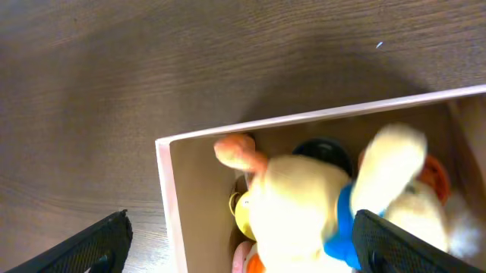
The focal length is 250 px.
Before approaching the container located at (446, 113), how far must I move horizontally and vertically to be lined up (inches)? Right by 5.8 inches, up by 0.4 inches
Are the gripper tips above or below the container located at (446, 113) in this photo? Below
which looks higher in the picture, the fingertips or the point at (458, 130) The point at (458, 130)
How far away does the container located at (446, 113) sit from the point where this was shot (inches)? 7.0 inches
